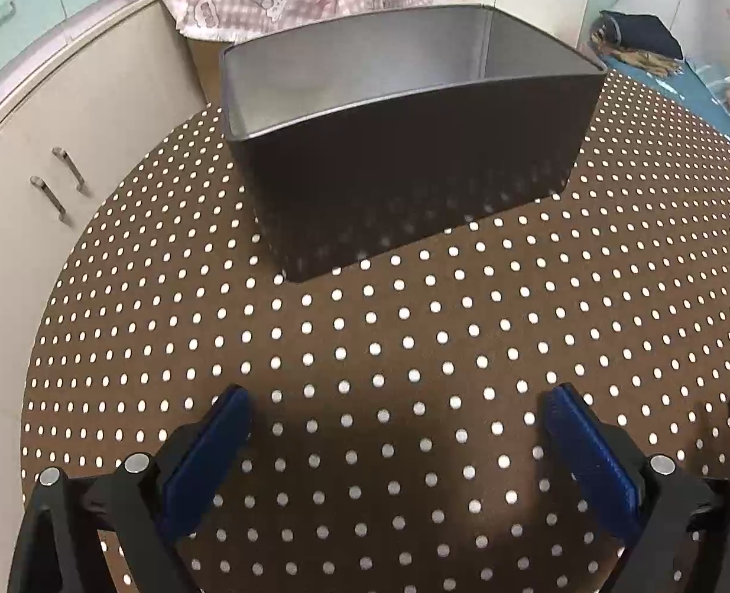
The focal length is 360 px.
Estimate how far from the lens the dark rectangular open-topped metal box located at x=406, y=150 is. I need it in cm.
Maybe 10.6 cm.
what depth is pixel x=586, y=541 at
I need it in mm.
Approximately 82 mm.
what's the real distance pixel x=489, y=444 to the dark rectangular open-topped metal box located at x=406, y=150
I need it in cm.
My estimate is 9.6 cm.
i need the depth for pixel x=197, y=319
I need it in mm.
139 mm, roughly.
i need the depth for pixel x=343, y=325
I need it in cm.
13.2 cm.
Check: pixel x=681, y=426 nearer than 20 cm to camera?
Yes.
